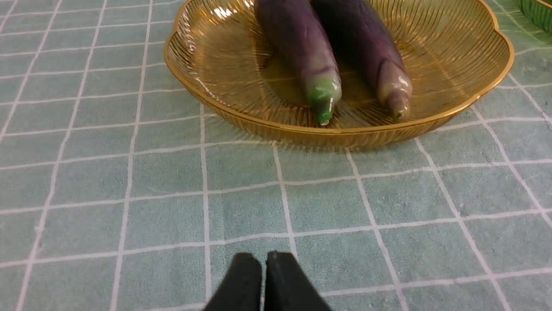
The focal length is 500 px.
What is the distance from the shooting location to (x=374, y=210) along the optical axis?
29.2cm

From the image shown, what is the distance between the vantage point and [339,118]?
356 millimetres

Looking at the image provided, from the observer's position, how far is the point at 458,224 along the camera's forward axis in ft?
0.931

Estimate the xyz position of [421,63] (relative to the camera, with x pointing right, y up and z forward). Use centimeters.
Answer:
(11.7, 7.4, 41.0)

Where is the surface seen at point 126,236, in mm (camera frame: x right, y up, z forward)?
(-85, -46, 278)

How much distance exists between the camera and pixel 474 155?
0.327 m

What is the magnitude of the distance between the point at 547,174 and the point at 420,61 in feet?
0.458

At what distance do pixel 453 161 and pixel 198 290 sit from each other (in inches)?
7.09

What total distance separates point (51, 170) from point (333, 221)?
18.5cm

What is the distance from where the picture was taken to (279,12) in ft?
1.305

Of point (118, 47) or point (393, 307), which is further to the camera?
point (118, 47)

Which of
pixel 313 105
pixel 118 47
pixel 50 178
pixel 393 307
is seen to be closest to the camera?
pixel 393 307

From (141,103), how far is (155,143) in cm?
5.3

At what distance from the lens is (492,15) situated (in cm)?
38.7

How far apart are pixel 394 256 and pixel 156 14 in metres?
0.348

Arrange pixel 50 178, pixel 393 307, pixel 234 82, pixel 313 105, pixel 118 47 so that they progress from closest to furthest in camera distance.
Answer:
pixel 393 307 < pixel 50 178 < pixel 313 105 < pixel 234 82 < pixel 118 47

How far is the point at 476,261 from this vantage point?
0.265 m

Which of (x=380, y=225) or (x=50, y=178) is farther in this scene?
(x=50, y=178)

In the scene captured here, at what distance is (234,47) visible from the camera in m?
0.431

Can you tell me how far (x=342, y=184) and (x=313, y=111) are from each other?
7.4cm

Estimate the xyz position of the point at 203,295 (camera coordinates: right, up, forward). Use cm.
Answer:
(-3.7, -7.1, 24.9)

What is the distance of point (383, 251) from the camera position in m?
0.270
